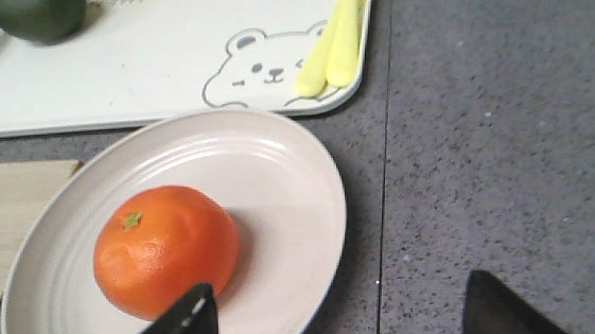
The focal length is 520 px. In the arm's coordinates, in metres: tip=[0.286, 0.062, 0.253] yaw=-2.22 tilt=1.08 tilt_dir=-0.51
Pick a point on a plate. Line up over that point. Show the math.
Plate: pixel (252, 159)
Spot straight below the gripper: below the image
Gap right in the image ≈ -0.095 m
Gap up in the image ≈ 0.179 m
Image right, in the arm's axes = (cos(yaw), sin(yaw)) = (cos(-2.22), sin(-2.22)) = (-0.605, -0.797)
Image up, in the arm's axes = (-sin(yaw), cos(yaw)) = (0.797, -0.605)
Move = gap right · image right + gap up · image up = -0.095 · (-0.605, -0.797) + 0.179 · (0.797, -0.605) = (0.200, -0.033) m
New position = tip + move = (0.286, 0.062) + (0.200, -0.033) = (0.486, 0.029) m
Length of the move = √(0.200² + (-0.033)²) = 0.203 m
Lined up already (within 0.02 m)? 0.203 ≥ 0.02, so no
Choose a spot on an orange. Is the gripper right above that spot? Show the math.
Orange: pixel (168, 241)
Spot straight below the gripper: below the image
Gap right in the image ≈ -0.108 m
Gap up in the image ≈ 0.088 m
Image right, in the arm's axes = (cos(yaw), sin(yaw)) = (cos(-2.22), sin(-2.22)) = (-0.605, -0.797)
Image up, in the arm's axes = (-sin(yaw), cos(yaw)) = (0.797, -0.605)
Move = gap right · image right + gap up · image up = -0.108 · (-0.605, -0.797) + 0.088 · (0.797, -0.605) = (0.135, 0.033) m
New position = tip + move = (0.286, 0.062) + (0.135, 0.033) = (0.421, 0.095) m
Length of the move = √(0.135² + 0.033²) = 0.139 m
Lined up (within 0.02 m)? 0.139 ≥ 0.02, so no
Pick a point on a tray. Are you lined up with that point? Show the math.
Tray: pixel (234, 2)
Spot straight below the gripper: below the image
Gap right in the image ≈ -0.131 m
Gap up in the image ≈ 0.378 m
Image right, in the arm's axes = (cos(yaw), sin(yaw)) = (cos(-2.22), sin(-2.22)) = (-0.605, -0.797)
Image up, in the arm's axes = (-sin(yaw), cos(yaw)) = (0.797, -0.605)
Move = gap right · image right + gap up · image up = -0.131 · (-0.605, -0.797) + 0.378 · (0.797, -0.605) = (0.381, -0.124) m
New position = tip + move = (0.286, 0.062) + (0.381, -0.124) = (0.667, -0.062) m
Length of the move = √(0.381² + (-0.124)²) = 0.401 m
Lined up (within 0.02 m)? 0.401 ≥ 0.02, so no
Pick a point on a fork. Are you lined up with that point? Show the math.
Fork: pixel (343, 60)
Spot straight below the gripper: below the image
Gap right in the image ≈ -0.031 m
Gap up in the image ≈ 0.254 m
Image right, in the arm's axes = (cos(yaw), sin(yaw)) = (cos(-2.22), sin(-2.22)) = (-0.605, -0.797)
Image up, in the arm's axes = (-sin(yaw), cos(yaw)) = (0.797, -0.605)
Move = gap right · image right + gap up · image up = -0.031 · (-0.605, -0.797) + 0.254 · (0.797, -0.605) = (0.221, -0.129) m
New position = tip + move = (0.286, 0.062) + (0.221, -0.129) = (0.507, -0.067) m
Length of the move = √(0.221² + (-0.129)²) = 0.256 m
Lined up (within 0.02 m)? 0.256 ≥ 0.02, so no
